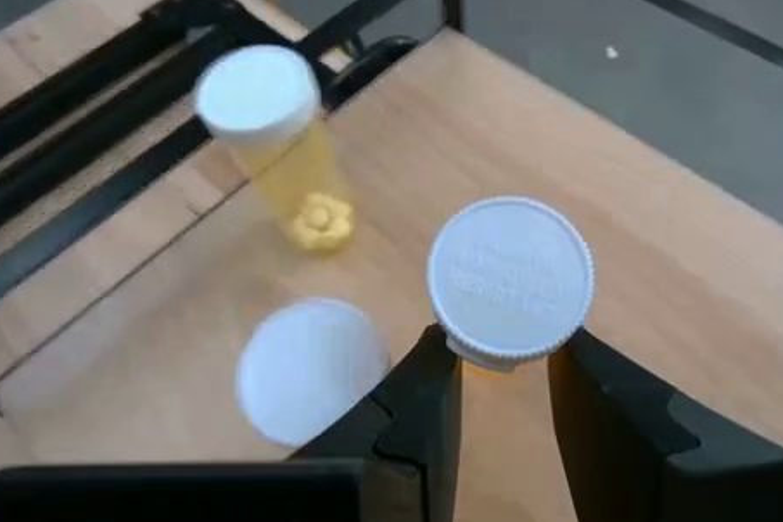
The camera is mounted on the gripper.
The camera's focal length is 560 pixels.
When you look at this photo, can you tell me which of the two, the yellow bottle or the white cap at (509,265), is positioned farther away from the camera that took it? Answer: the yellow bottle
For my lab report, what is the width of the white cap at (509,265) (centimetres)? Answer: around 2.6 cm
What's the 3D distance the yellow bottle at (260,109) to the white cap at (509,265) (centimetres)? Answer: around 7.3 cm
